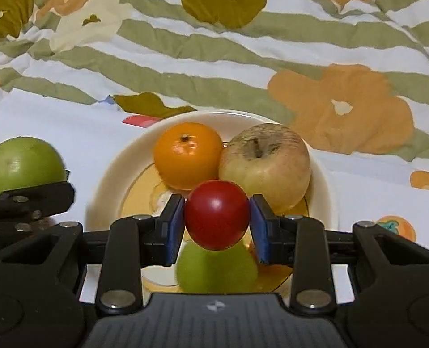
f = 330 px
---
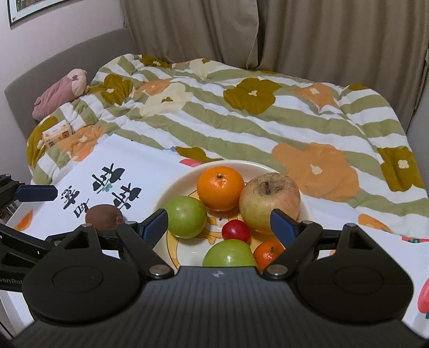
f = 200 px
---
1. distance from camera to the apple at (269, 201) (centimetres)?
19.8 cm
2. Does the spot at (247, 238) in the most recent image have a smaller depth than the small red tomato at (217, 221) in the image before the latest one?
nope
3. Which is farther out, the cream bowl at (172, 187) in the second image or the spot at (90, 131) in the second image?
the spot at (90, 131) in the second image
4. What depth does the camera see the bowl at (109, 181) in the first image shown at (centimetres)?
28.2 cm
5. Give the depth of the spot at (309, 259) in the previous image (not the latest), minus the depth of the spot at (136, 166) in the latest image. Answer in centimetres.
-26.9 cm
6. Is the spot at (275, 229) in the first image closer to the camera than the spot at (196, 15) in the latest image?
yep
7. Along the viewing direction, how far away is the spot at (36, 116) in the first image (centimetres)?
38.1 cm
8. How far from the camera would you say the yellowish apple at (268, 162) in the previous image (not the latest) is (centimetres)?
23.2 cm
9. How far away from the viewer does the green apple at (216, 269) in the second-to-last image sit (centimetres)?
20.9 cm
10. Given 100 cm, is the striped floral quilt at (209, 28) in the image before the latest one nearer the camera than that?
yep
